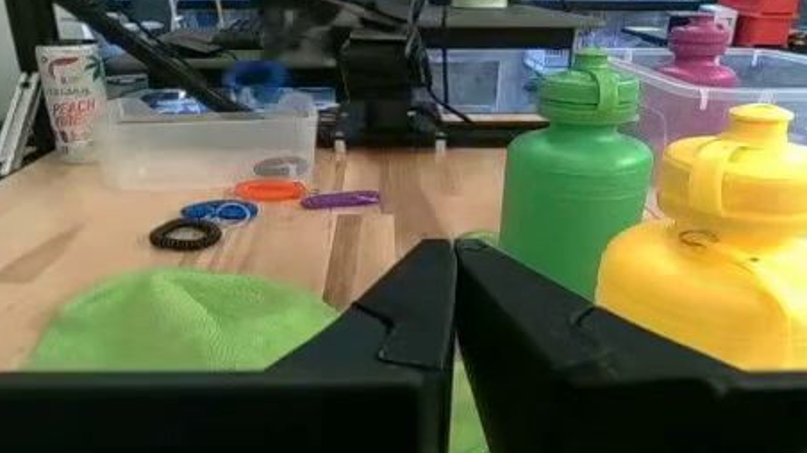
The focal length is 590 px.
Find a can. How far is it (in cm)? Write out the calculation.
Location: (70, 102)
Edges: (47, 107), (106, 95)
Size in pixels = √((106 − 47)² + (107 − 95)²) = 60 px
Physical size ≈ 6.2 cm
Depth = focal length × physical size / size in pixels = 590 × 6.2 / 60 = 61.0 cm
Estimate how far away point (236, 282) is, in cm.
34.9
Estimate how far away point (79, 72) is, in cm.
62.5
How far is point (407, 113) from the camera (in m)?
0.697
